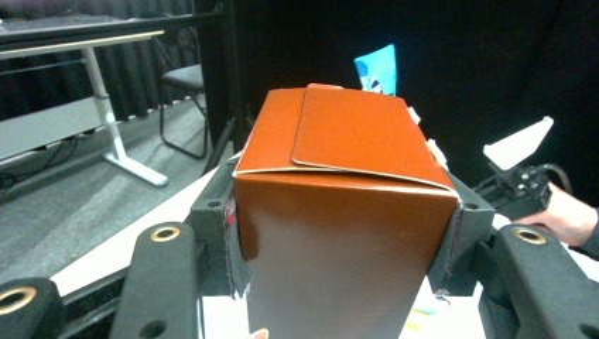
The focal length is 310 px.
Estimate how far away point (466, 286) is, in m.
0.082
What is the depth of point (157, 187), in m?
1.553
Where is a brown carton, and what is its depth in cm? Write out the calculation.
Pixel: (346, 195)
Opposite edges: (238, 213), (451, 213)
Size in pixels = 451 - 238 = 213 px
Physical size: about 5.4 cm
Distance from the camera = focal length * physical size / size in pixels = 310 * 5.4 / 213 = 7.9 cm
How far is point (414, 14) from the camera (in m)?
1.070
